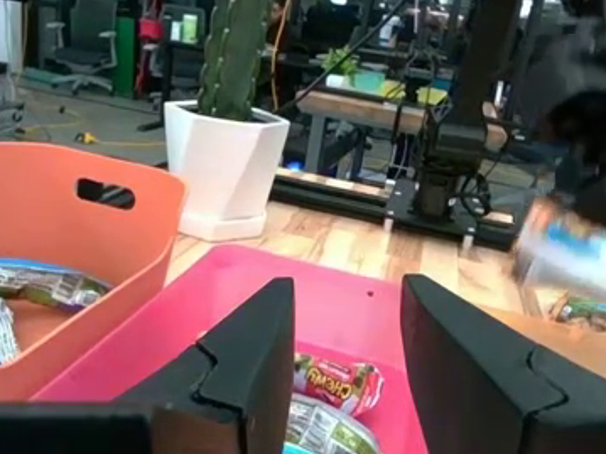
Question: Guess how far the point at [127, 286] is from the lens. Report lengths in mm. Reply in plain English.
Answer: The range from the camera to the point at [127, 286] is 363 mm.

Question: Give the depth of the point at [409, 370] relative to the camera. Report lengths in mm. Reply in plain English.
Answer: The point at [409, 370] is at a depth of 100 mm.

Question: Distance of the point at [546, 299] from the lens in mm? Reply in plain English.
Answer: Seen from the camera, the point at [546, 299] lies at a depth of 653 mm.

Question: How far is the point at [546, 299] away from the point at [127, 286] in mm? Reply in plain English.
Answer: The segment joining the point at [546, 299] and the point at [127, 286] has a length of 501 mm.

Question: I want to know how far the point at [70, 12] is from the camera. Report lengths in mm. Reply in plain English.
Answer: The depth of the point at [70, 12] is 4857 mm.

